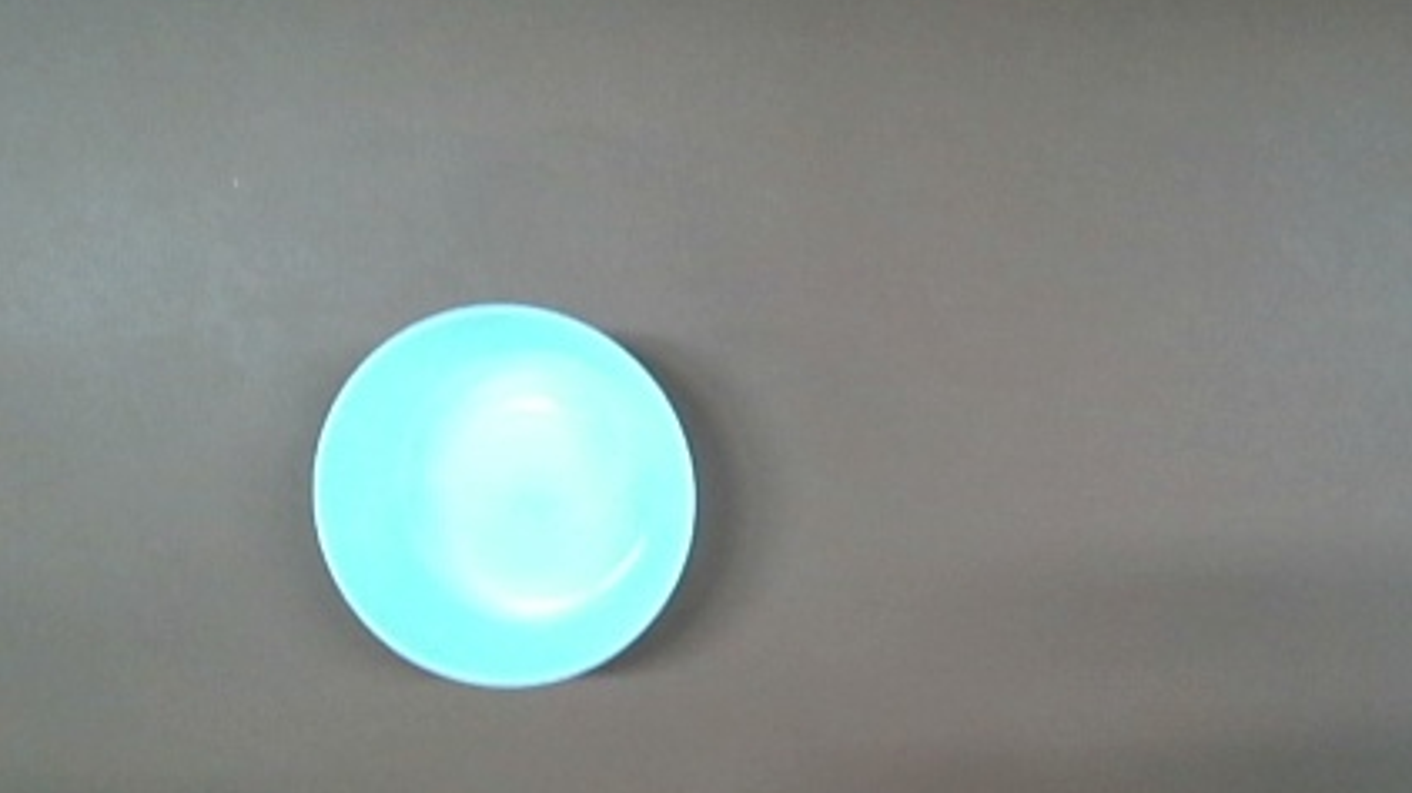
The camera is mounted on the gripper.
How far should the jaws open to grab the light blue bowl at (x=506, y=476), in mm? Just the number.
120
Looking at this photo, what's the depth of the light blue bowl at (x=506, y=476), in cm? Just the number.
44.2
